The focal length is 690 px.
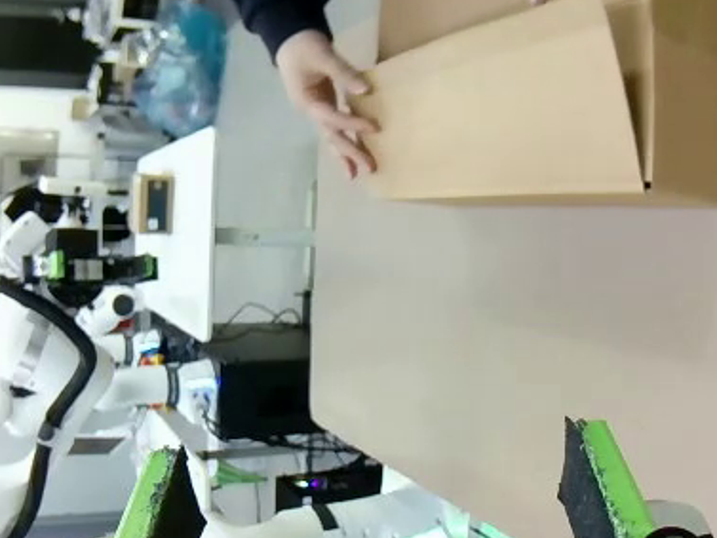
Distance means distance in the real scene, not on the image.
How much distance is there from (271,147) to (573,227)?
2724mm

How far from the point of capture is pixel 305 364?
1999 mm

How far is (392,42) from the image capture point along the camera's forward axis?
681 millimetres

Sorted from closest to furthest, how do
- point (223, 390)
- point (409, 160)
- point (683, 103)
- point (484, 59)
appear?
point (683, 103) < point (484, 59) < point (409, 160) < point (223, 390)

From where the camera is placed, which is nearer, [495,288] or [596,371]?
[596,371]

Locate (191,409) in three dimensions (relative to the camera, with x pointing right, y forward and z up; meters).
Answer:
(-0.490, 1.964, -0.411)

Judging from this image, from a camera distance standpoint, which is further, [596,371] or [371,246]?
[371,246]

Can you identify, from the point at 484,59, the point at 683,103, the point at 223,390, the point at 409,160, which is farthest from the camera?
the point at 223,390

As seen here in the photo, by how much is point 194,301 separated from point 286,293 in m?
1.27

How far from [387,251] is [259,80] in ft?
8.58

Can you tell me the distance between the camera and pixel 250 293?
3.20 metres

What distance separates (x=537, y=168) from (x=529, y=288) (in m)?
0.20

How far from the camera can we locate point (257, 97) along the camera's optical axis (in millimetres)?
3307

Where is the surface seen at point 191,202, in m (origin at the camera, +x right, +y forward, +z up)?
(-0.461, 1.874, 0.185)

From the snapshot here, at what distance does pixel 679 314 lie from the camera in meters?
0.49

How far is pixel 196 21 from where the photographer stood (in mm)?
3616

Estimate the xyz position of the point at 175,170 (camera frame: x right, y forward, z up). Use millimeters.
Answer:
(-548, 2027, 300)

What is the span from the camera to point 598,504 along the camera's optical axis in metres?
0.12

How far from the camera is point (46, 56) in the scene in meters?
4.69

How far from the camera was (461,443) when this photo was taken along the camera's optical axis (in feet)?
2.40

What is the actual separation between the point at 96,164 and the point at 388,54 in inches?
186.50

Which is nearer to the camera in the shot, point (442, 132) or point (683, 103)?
point (683, 103)

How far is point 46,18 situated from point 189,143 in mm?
3650
